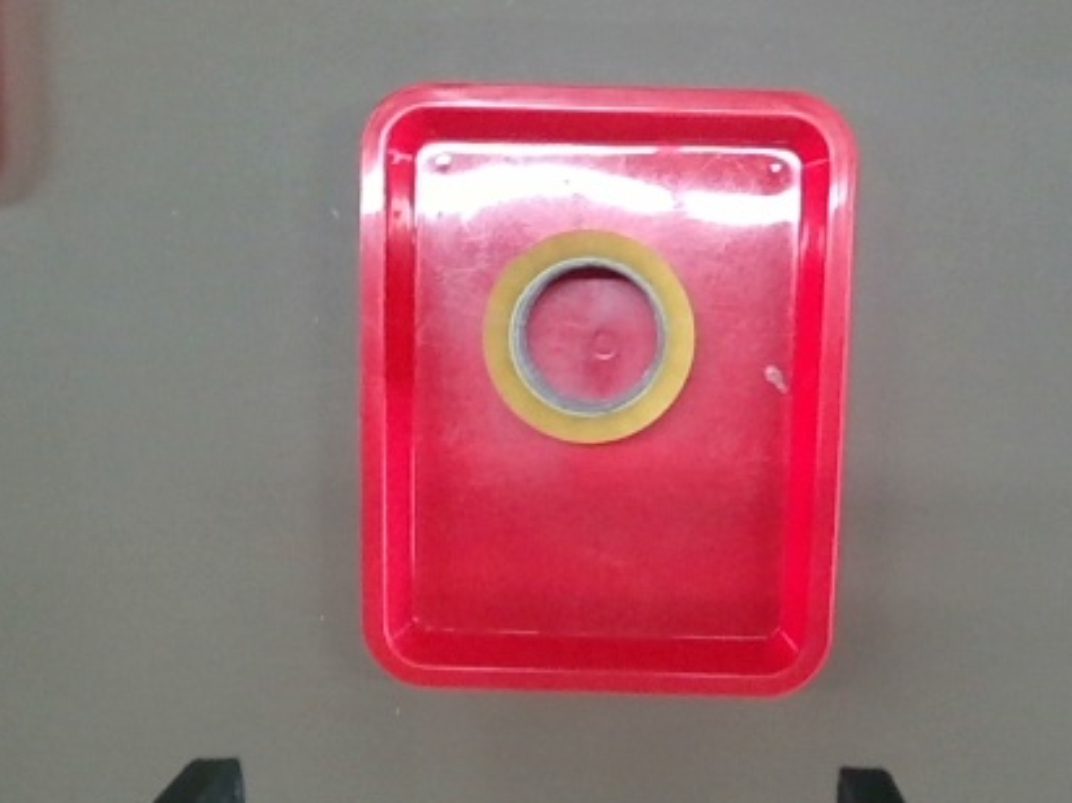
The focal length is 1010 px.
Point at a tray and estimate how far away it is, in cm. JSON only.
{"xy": [606, 269], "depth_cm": 57.3}
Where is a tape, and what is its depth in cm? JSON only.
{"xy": [585, 421], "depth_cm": 53.8}
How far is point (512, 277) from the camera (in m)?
0.532
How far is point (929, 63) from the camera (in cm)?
56.1
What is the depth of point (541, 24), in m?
0.562
